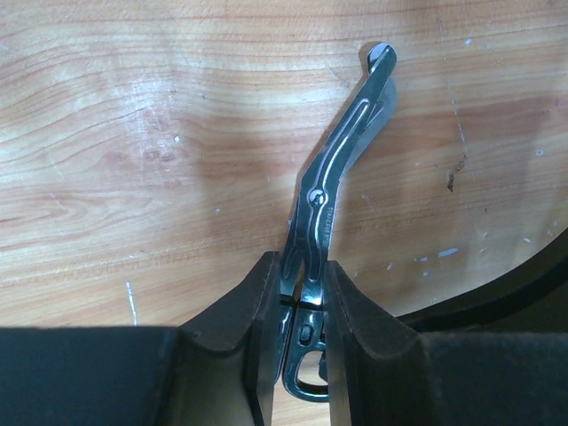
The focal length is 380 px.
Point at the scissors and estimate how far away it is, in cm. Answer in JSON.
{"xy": [370, 110], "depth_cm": 13.1}
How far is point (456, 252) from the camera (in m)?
0.166
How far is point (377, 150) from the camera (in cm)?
14.1
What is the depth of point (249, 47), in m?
0.120
